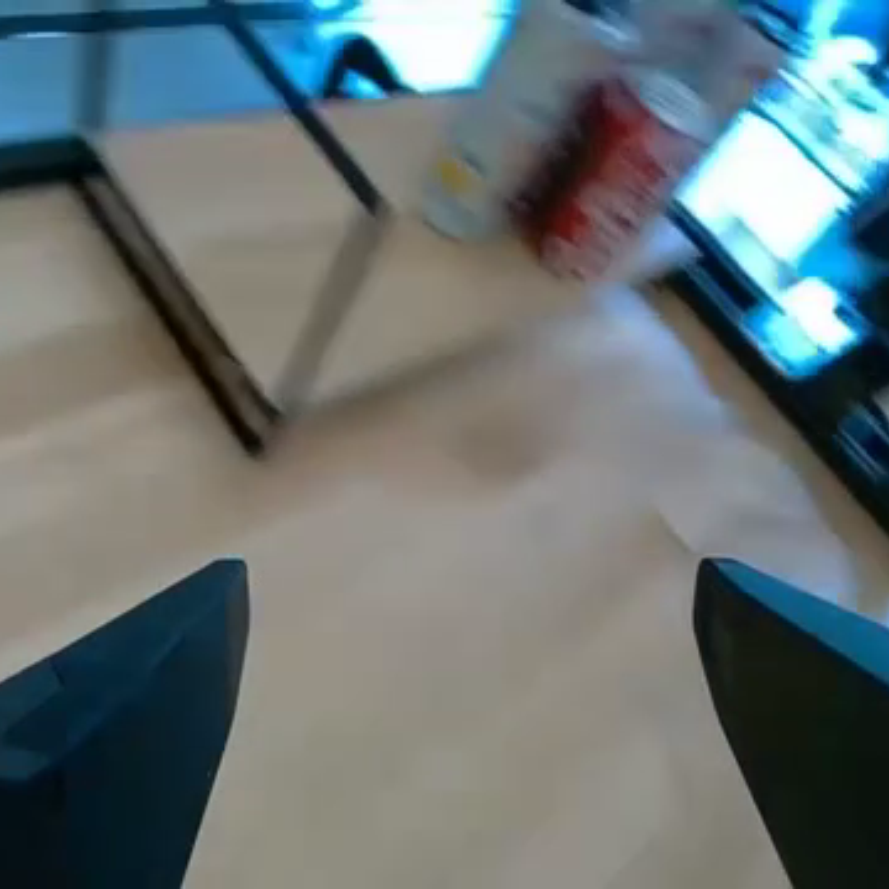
> What lateral offset do the fingertips have to make up to be aligned with the red Coca-Cola can @ x=621, y=156? A rough figure will do. Reply in plain English.
The off-center distance of the red Coca-Cola can @ x=621, y=156 from the gripper centerline is 123 mm to the right.
> How big is the sideways gap from the hand to the white can @ x=566, y=45, and which way? A rough figure will do. Reply in plain English.
The horizontal offset in the image from the tool tip to the white can @ x=566, y=45 is 82 mm to the right.
> Vertically, in the tool's frame, how far is it from the tool tip's line to the white can @ x=566, y=45? A rough figure will do. Reply in plain English.
The vertical component of the white can @ x=566, y=45's offset from the gripper axis, in the wrist image, is 115 mm up.
